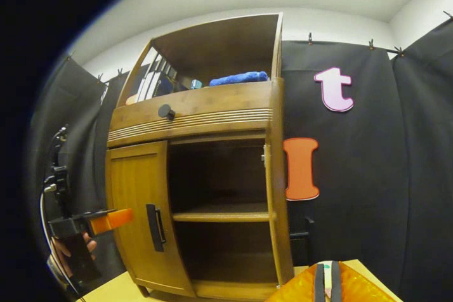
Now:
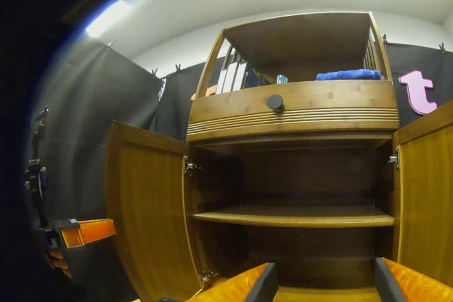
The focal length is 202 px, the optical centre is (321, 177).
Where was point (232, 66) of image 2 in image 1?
[149, 75]
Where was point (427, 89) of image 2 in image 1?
[344, 85]
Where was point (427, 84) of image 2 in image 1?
[345, 80]
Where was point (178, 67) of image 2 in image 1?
[120, 71]
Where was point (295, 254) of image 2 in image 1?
[213, 250]
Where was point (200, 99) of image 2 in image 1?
[119, 109]
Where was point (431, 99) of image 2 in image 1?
[347, 95]
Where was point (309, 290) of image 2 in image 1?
[218, 283]
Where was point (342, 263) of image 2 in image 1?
[255, 259]
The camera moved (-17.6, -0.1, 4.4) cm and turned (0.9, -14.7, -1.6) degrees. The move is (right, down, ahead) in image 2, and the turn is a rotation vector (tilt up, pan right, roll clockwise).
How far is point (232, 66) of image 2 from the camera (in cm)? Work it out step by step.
In image 1: (149, 75)
Lens distortion: too large to triangulate
Depth: about 53.4 cm
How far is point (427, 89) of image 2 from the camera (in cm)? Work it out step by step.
In image 1: (344, 85)
Lens distortion: too large to triangulate
Depth: about 83.2 cm
